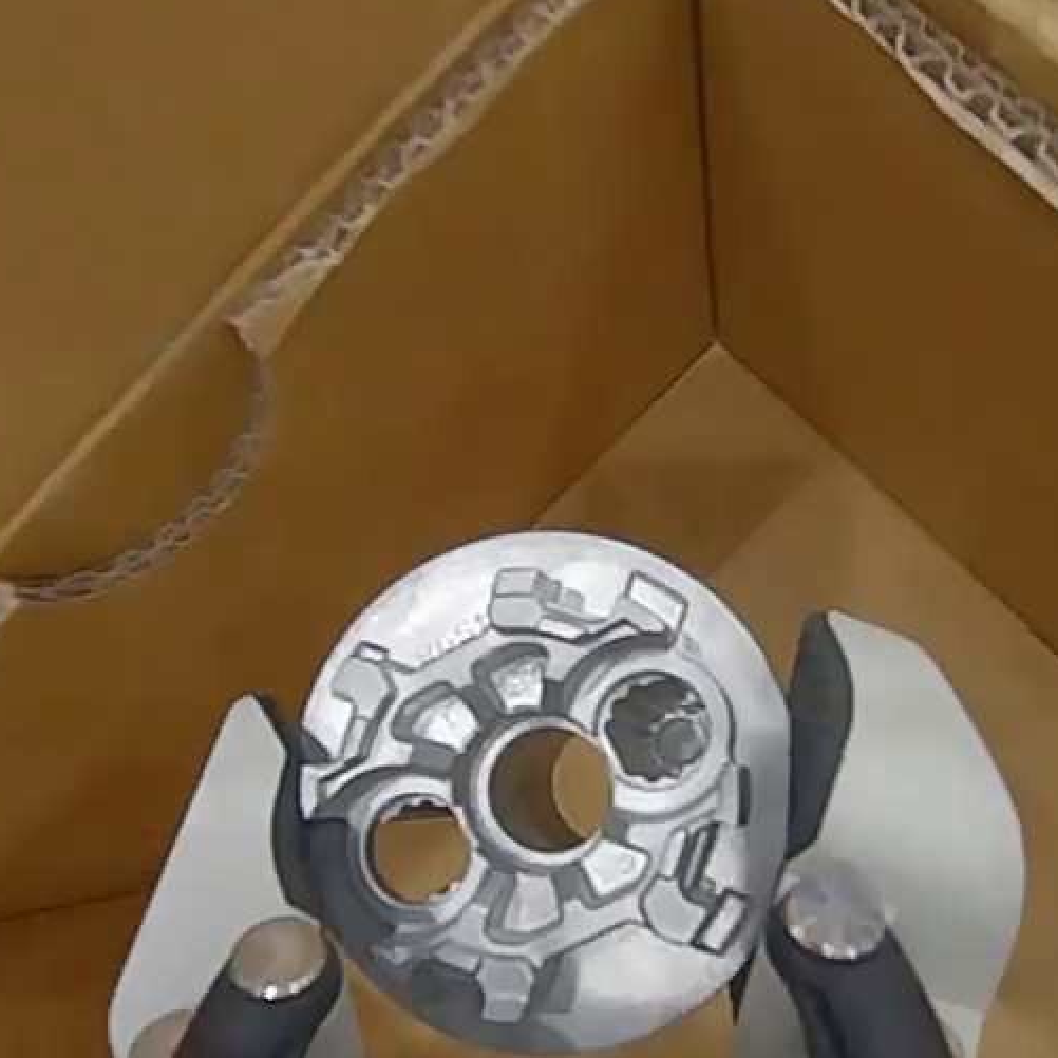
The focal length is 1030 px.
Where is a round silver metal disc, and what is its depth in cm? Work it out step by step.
Position in the image: (573, 921)
Endpoints: (545, 533), (545, 1050)
Span in pixels = 1050 - 533 = 517 px
Actual span: about 5.5 cm
Depth = focal length * actual span / span in pixels = 1030 * 5.5 / 517 = 11.0 cm
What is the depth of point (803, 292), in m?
0.215
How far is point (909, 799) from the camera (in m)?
0.094
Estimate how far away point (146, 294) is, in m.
0.141
